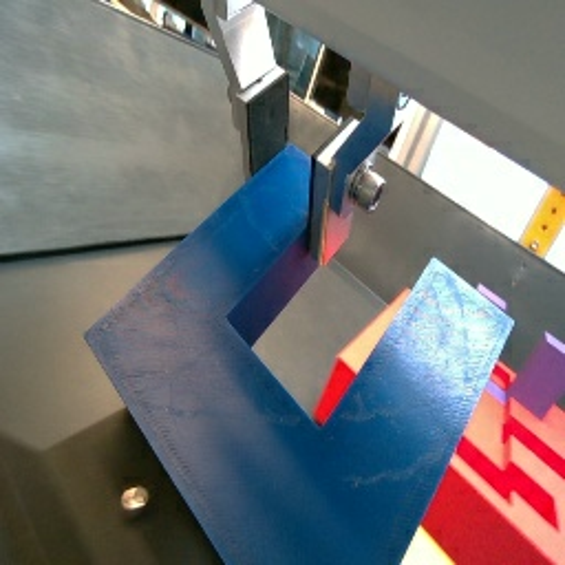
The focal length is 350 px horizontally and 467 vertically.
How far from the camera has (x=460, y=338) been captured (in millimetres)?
156

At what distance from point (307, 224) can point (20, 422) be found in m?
0.181

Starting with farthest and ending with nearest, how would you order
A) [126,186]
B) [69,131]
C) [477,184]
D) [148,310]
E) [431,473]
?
1. [477,184]
2. [126,186]
3. [69,131]
4. [148,310]
5. [431,473]

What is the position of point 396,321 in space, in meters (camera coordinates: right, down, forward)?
(0.056, 0.014, 0.161)

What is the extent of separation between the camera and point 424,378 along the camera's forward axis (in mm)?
147

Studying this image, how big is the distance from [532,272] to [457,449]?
277 millimetres

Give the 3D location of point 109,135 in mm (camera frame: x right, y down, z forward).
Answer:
(-173, -114, 354)

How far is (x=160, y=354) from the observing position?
0.153 m

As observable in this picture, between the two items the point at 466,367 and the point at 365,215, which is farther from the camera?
the point at 365,215

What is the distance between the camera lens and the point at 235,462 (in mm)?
133

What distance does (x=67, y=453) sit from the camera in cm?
18.4

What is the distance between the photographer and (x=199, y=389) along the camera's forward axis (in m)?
0.146

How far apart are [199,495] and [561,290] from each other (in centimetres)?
50.9

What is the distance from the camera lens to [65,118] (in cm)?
32.1

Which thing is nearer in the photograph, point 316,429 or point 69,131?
point 316,429

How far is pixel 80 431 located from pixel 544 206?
60.6cm

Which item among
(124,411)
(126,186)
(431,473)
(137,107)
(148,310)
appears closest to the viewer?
(431,473)

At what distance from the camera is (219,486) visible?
129 millimetres

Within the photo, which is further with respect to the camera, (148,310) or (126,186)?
(126,186)

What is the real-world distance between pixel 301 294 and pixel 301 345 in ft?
0.281

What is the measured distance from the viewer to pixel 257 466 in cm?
13.2

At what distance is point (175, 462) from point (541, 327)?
503mm

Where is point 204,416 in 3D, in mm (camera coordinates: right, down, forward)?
(-29, 41, 140)
